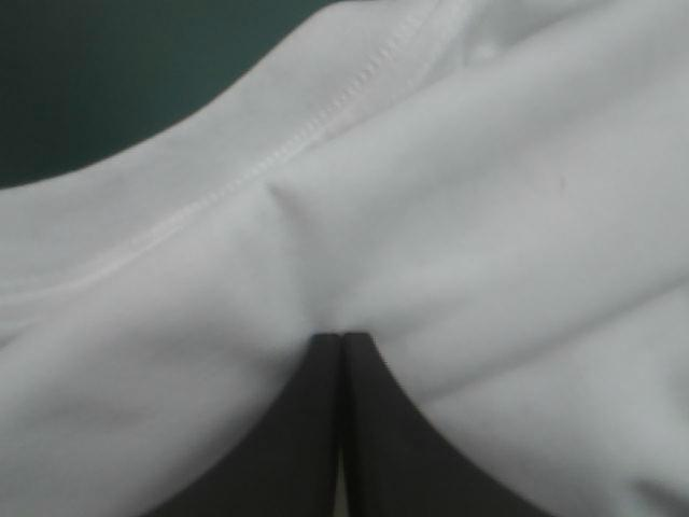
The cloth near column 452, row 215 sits 127 millimetres from the camera.
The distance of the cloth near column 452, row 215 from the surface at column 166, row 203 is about 66 millimetres.
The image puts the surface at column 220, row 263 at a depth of 115 millimetres.
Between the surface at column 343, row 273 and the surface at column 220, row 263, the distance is 28 millimetres.
